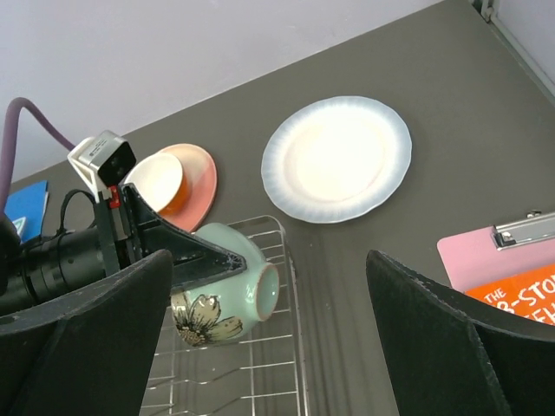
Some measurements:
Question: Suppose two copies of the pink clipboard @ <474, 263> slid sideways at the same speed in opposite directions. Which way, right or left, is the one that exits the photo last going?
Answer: left

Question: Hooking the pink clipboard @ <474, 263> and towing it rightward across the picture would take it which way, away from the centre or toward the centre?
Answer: away from the centre

